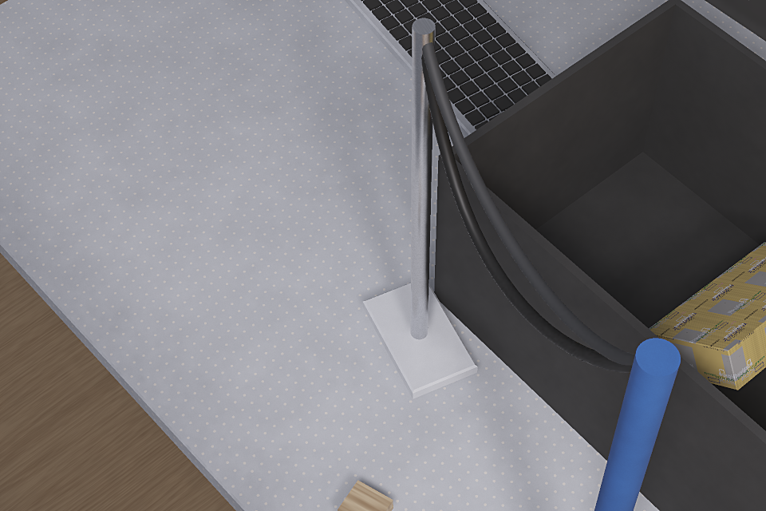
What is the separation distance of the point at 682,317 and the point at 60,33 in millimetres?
806

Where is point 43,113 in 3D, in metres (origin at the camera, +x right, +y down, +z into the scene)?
(-0.376, -0.157, 1.515)

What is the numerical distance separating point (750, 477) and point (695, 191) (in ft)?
1.437

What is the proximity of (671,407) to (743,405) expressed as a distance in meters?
0.210

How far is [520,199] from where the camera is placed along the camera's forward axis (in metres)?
1.337

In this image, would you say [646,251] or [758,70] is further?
[646,251]

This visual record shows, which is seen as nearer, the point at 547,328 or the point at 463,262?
the point at 547,328

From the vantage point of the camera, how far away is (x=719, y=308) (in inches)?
47.40

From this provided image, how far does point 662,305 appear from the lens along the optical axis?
1353 mm

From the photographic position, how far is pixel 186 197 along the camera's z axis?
1.444m

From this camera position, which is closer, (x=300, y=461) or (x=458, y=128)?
(x=458, y=128)

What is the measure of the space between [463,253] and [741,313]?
0.253m

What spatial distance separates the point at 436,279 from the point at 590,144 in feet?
0.675

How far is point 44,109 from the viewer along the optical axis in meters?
1.518

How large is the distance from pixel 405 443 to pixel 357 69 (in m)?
0.477

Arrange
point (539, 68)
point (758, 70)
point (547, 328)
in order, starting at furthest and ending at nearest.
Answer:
1. point (539, 68)
2. point (758, 70)
3. point (547, 328)

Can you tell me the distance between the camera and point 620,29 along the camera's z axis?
1.578 m

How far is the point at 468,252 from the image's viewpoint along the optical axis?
1.247 m

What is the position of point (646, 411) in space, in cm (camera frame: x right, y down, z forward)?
(16.1, 9.5, 83.5)

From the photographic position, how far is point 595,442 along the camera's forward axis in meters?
1.257

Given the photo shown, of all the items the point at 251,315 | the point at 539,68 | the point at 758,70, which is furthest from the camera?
the point at 539,68

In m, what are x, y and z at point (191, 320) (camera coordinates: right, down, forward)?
(-0.189, 0.064, 1.354)

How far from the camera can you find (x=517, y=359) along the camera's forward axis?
4.240 ft
